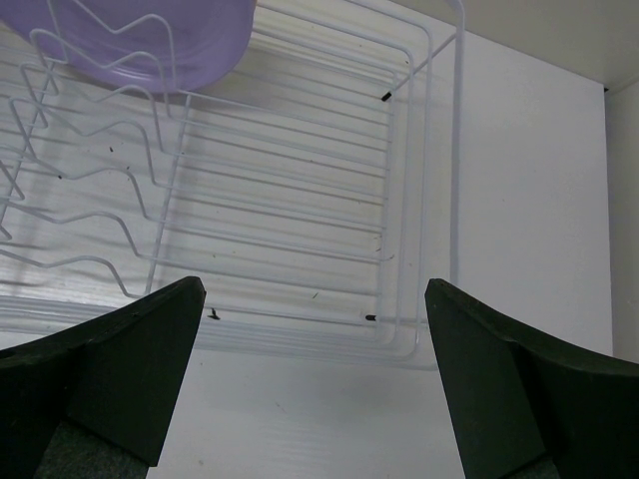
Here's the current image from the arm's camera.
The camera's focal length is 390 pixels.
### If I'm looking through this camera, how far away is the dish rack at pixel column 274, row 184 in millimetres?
About 369 mm.

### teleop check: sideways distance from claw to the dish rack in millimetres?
47 mm left.

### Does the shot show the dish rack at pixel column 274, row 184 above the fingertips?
Yes.

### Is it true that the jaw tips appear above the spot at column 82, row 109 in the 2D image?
No.

